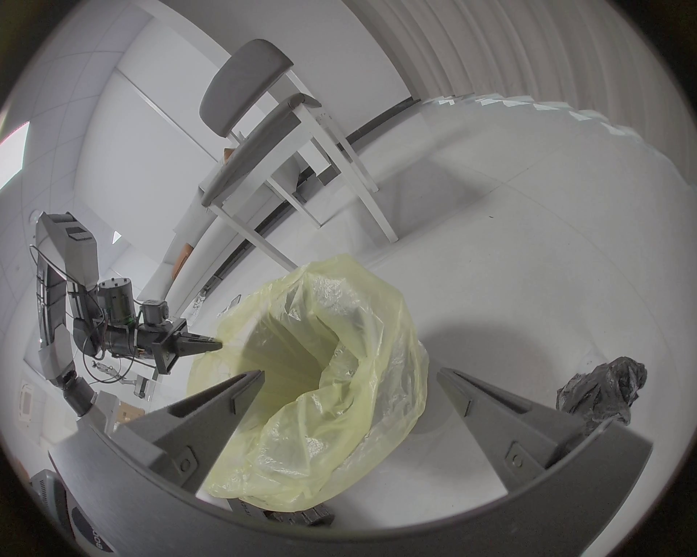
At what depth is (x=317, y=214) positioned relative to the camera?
3.475 feet

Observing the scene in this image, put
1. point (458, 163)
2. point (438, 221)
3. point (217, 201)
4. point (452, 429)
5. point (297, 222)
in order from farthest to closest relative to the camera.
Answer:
1. point (297, 222)
2. point (458, 163)
3. point (438, 221)
4. point (217, 201)
5. point (452, 429)

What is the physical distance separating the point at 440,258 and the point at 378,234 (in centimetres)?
24.5

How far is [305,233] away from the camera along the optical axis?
3.302 ft

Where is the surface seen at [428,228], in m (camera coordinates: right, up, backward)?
(0.226, 0.138, -0.491)

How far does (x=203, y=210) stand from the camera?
160.4 cm

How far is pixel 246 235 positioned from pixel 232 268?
1.462 metres

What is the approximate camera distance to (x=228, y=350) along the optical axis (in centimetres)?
23.5

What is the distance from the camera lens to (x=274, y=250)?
574 mm

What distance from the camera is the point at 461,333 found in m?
0.303

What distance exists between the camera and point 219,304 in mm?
1371

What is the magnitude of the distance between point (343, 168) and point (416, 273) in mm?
300

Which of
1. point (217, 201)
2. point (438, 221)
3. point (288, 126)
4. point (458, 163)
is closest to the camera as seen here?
point (288, 126)

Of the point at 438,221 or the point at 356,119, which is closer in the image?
the point at 438,221

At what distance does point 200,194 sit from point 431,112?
2261 millimetres

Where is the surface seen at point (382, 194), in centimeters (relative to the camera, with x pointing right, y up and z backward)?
(14.5, 35.0, -74.4)

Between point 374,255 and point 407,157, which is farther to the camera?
point 407,157

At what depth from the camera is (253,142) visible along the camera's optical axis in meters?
0.305

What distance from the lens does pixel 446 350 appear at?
0.305 meters

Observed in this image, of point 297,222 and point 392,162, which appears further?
point 297,222

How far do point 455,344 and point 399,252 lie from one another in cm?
28.7

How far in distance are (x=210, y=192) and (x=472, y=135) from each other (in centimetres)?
101.0

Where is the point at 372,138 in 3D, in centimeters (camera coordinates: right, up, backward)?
(21.8, 123.2, -142.2)
